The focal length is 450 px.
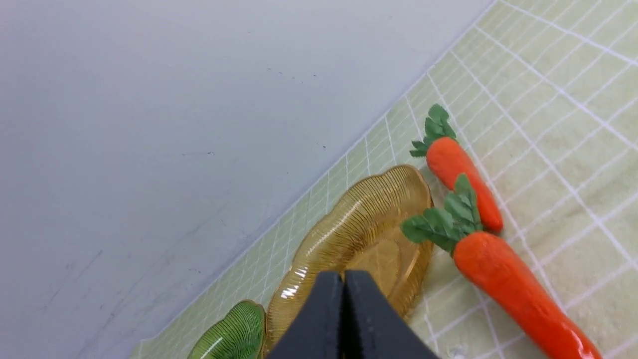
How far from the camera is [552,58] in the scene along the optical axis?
0.47 m

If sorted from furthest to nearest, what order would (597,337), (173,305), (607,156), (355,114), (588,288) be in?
(173,305)
(355,114)
(607,156)
(588,288)
(597,337)

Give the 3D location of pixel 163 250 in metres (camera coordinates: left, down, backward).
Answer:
(0.346, 0.130, -0.946)

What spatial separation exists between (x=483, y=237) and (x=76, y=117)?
728 mm

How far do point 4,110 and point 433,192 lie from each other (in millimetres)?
729

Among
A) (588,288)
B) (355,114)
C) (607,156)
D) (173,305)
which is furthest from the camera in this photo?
(173,305)

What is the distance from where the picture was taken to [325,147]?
2.739 feet

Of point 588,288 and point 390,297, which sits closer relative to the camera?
point 588,288

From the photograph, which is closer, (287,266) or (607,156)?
(607,156)

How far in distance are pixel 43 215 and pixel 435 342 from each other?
832 millimetres

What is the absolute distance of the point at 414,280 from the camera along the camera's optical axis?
1.234 ft

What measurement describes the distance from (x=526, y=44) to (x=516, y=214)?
25.7cm

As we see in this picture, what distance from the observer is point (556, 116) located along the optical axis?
406 mm

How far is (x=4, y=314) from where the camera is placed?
1017 mm

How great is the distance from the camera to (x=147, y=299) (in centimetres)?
101.5

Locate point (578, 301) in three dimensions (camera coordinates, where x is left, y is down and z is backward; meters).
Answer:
(-0.154, 0.070, -0.280)

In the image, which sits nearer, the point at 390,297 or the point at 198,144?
the point at 390,297

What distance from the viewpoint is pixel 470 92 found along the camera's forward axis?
0.57 m

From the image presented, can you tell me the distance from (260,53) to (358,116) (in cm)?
19.9

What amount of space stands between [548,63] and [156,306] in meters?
0.92

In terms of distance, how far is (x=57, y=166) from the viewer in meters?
0.83

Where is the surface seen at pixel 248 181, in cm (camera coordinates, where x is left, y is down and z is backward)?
(15.5, -1.2, -86.8)

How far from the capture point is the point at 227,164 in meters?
0.85
